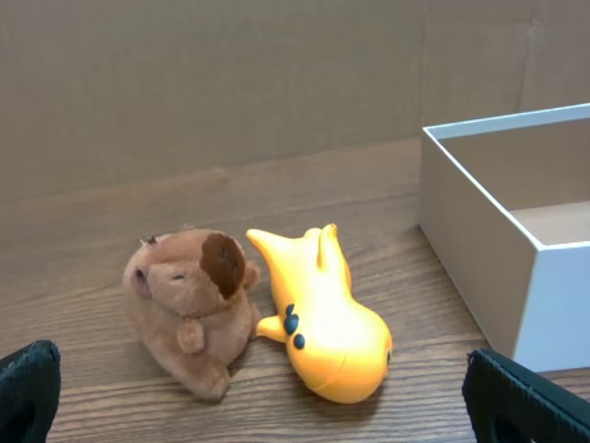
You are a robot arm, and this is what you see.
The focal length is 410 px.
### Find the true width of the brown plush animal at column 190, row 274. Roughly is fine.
10 cm, roughly.

